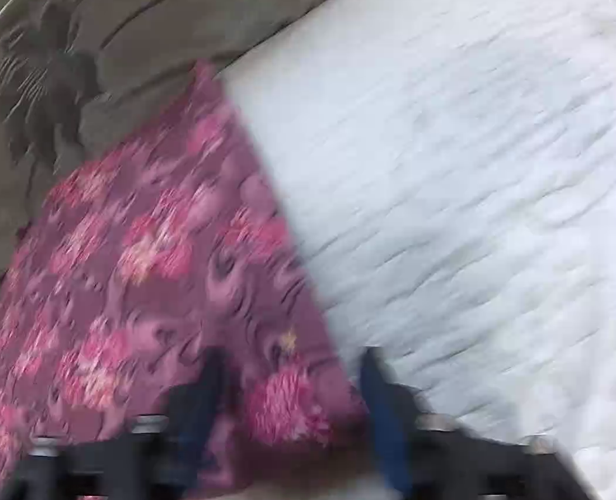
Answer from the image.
Operator: Estimate depth: the surface at (362, 39). A rough figure will do.
Robot: approximately 214 mm
Operator: what depth is the surface at (128, 23) at
A rough figure will do.
Robot: approximately 236 mm
Operator: quick q: the surface at (349, 273) under 80 mm from the cam? Write 1 for yes and 0 for no.
Robot: 0
Operator: camera to the surface at (490, 268) longer than camera to the surface at (576, 385)? Write 1 for yes and 0 for no.
Robot: 1
Operator: Please identify which of the surface at (565, 282) and the surface at (554, 96) is nearest the camera.
Robot: the surface at (565, 282)
Operator: Please estimate how far the surface at (554, 96) lies from the surface at (349, 273). A rough figure will do.
Robot: approximately 139 mm
Operator: Q: distance between the surface at (362, 39) and the surface at (565, 282)? A rough figure will do.
Robot: approximately 196 mm
